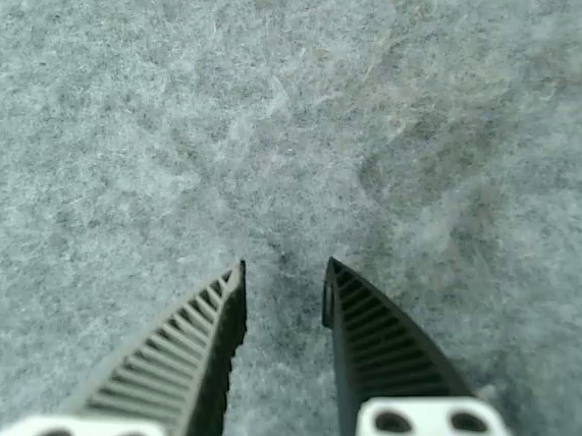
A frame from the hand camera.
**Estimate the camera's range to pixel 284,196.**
Approximately 15.4 centimeters

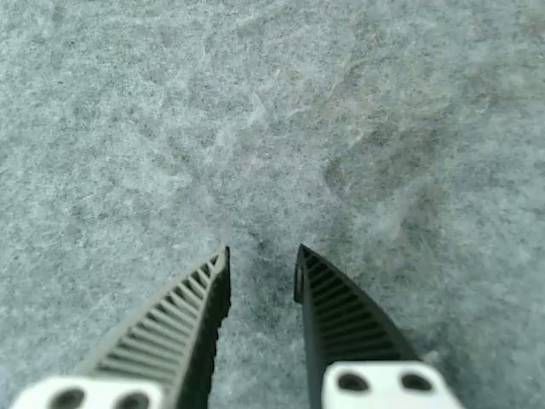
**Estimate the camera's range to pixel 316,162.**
Approximately 15.7 centimeters

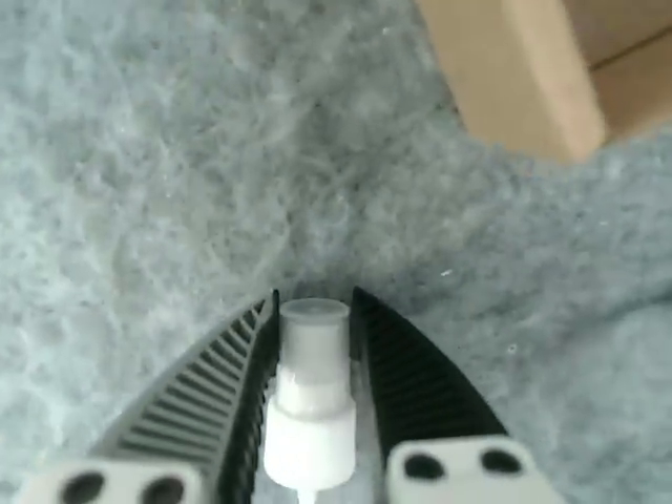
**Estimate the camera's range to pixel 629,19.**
Approximately 11.1 centimeters

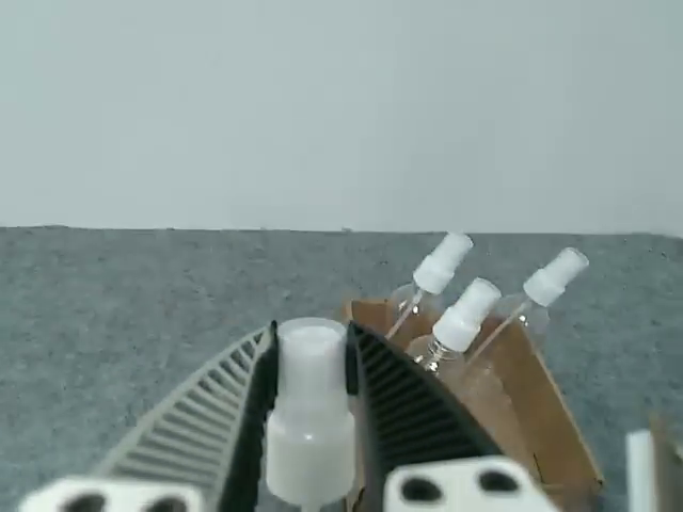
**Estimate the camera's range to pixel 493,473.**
Approximately 7.5 centimeters

